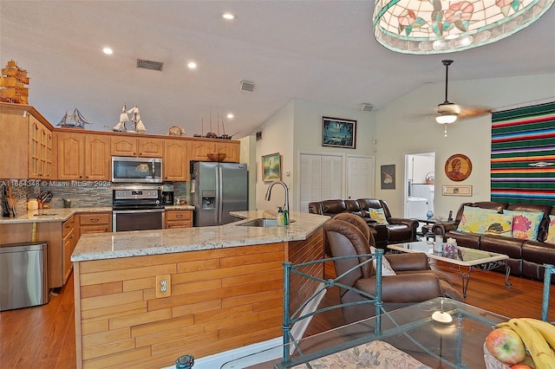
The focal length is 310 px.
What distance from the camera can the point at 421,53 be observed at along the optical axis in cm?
174

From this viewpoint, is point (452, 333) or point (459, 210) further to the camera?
point (459, 210)

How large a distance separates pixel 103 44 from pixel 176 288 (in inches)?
151

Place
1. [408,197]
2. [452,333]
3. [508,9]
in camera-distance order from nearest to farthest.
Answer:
1. [508,9]
2. [452,333]
3. [408,197]

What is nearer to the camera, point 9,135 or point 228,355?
point 228,355

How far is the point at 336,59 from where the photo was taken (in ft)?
15.5

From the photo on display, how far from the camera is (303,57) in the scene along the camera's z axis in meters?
4.78

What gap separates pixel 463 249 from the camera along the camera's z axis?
4004 mm

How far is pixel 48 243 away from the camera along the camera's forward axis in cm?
347

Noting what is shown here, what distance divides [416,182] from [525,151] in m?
3.26

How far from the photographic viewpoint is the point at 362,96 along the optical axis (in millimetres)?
6770

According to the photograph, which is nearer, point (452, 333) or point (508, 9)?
point (508, 9)

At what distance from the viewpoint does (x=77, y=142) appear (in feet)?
16.4

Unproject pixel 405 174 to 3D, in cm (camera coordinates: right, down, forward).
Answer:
(287, -22, 698)

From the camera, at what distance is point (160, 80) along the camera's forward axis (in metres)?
5.37

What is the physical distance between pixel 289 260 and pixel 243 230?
422mm

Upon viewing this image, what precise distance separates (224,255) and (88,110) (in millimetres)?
5640

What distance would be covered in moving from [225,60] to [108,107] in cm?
286

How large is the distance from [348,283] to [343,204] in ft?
11.3

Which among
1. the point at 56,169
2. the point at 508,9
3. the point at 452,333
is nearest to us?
the point at 508,9

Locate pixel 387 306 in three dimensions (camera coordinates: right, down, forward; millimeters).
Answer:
(832, 924, 2361)

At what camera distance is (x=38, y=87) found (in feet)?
17.3

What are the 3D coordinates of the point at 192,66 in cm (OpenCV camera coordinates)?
(-136, -188, 496)
